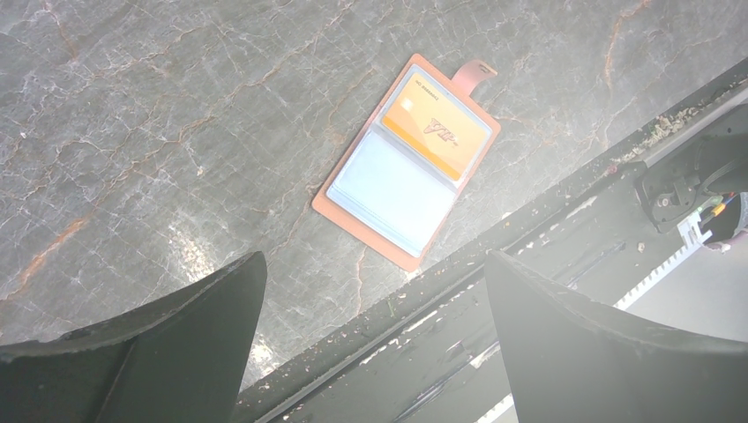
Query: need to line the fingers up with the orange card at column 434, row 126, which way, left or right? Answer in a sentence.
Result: To center on the orange card at column 434, row 126, the arm must translate right.
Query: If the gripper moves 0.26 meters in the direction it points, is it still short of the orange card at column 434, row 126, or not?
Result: Nope
